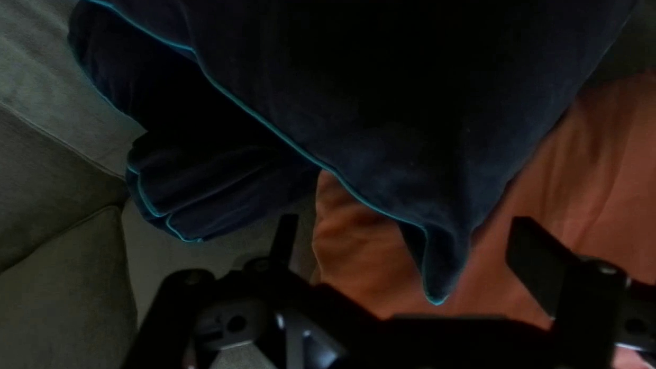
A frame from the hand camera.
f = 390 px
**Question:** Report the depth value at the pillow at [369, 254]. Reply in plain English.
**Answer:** Depth: 328 mm.

